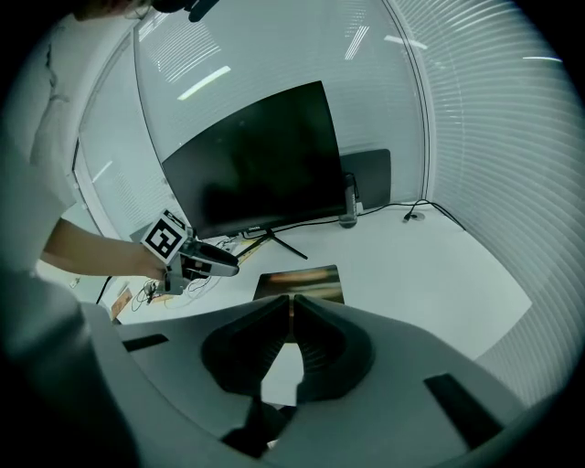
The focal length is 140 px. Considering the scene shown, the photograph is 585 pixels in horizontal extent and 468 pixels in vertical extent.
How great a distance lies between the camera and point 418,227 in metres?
0.39

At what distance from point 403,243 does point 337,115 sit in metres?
0.50

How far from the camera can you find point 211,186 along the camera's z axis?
1.338 feet

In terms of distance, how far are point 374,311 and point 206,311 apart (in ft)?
1.48

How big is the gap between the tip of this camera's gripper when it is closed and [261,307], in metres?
0.03

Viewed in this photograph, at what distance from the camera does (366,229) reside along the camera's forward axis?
466 millimetres

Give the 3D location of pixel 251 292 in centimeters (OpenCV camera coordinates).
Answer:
(-12.2, 17.8, 37.0)

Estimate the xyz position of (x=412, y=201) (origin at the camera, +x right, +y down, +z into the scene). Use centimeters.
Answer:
(57.2, -14.4, 53.8)

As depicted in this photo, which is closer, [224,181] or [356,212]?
[224,181]

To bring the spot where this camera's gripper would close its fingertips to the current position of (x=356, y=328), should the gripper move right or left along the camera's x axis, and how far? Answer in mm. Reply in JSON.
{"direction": "right", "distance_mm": 37}

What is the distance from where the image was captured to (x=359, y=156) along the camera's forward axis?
0.44m

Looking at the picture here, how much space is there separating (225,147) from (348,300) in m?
0.51

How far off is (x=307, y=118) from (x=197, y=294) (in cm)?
63.4

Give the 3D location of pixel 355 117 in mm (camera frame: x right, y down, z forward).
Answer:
(227, -424, 402)

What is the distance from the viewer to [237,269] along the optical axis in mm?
274

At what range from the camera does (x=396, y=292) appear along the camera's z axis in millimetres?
254

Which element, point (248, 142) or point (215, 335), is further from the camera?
point (248, 142)

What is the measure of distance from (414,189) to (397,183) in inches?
4.42

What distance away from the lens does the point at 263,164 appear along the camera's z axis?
354 millimetres

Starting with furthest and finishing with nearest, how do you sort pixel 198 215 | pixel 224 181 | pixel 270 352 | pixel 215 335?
1. pixel 198 215
2. pixel 224 181
3. pixel 270 352
4. pixel 215 335

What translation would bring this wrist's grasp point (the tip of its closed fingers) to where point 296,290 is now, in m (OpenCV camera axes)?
(0.014, 0.100, 0.236)

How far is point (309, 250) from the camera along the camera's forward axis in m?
0.46

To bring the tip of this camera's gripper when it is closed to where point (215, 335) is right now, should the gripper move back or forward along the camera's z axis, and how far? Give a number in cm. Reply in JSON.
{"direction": "back", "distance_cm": 6.3}

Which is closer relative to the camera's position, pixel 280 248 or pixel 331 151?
pixel 331 151

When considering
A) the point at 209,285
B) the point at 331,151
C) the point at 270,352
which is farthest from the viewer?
the point at 209,285

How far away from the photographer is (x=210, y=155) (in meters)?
0.35

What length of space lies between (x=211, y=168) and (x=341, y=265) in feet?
1.61
